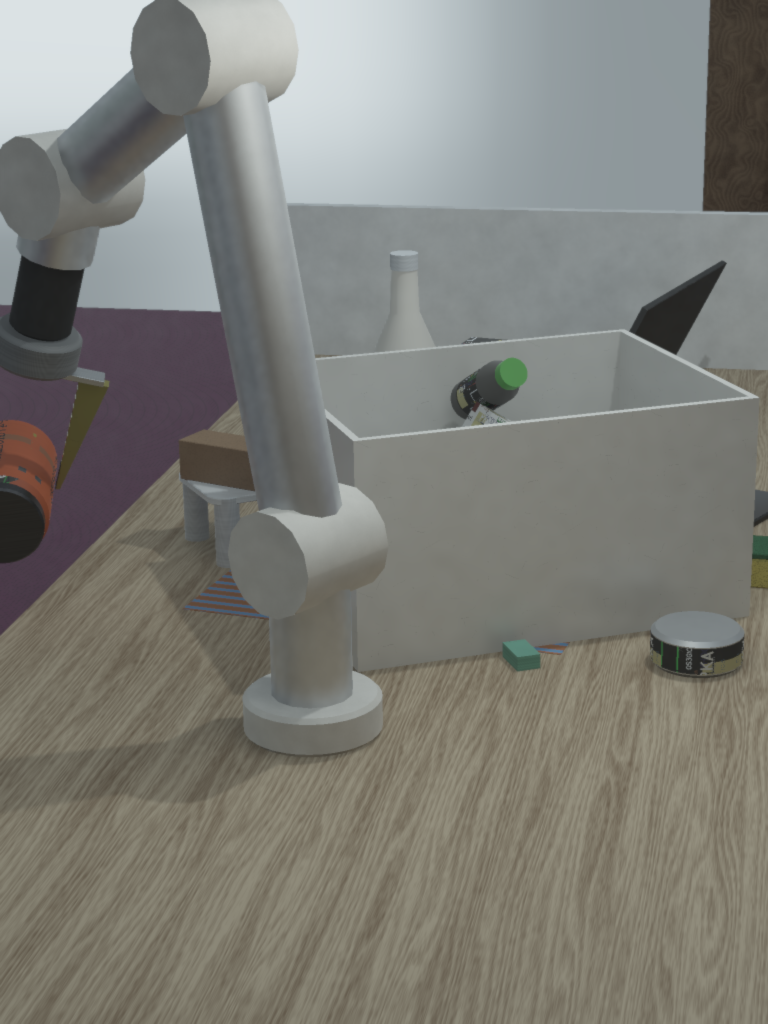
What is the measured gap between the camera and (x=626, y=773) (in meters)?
1.64

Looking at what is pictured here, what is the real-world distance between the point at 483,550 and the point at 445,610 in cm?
6.5

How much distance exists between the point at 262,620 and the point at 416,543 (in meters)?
0.22

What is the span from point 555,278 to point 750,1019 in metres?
1.72

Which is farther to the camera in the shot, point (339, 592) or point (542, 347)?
point (542, 347)

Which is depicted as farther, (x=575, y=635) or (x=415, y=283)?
(x=415, y=283)

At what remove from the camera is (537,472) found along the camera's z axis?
72.45 inches

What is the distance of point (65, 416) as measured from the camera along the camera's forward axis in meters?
5.62

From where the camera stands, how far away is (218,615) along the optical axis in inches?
78.10

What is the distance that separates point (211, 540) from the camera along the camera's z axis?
7.209 feet

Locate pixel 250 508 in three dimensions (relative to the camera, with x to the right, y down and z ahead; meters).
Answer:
(-0.152, -0.004, 2.301)

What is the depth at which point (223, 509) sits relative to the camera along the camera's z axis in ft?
6.86

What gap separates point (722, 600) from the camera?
6.383 ft

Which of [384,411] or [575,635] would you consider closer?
[575,635]

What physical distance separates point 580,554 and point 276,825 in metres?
0.47

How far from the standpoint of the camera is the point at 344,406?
81.78 inches

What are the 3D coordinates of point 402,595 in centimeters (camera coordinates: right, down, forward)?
(1.7, 7.6, 183.3)
